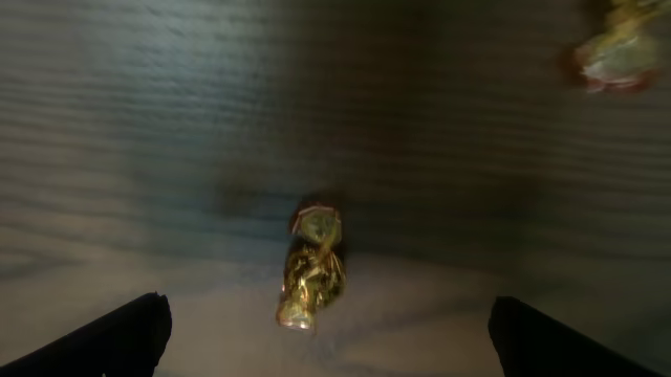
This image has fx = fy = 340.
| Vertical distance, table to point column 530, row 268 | 0.0cm. |
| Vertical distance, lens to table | 10.8cm. |
